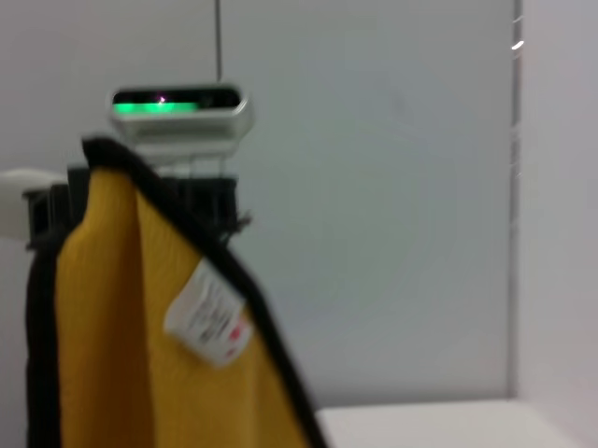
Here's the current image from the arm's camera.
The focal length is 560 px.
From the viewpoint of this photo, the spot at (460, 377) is 0.788 meters away.
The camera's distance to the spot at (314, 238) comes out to 0.735 meters.
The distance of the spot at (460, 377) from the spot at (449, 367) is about 0.022 meters.
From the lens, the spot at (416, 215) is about 0.753 meters away.
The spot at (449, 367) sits 0.785 meters from the camera.
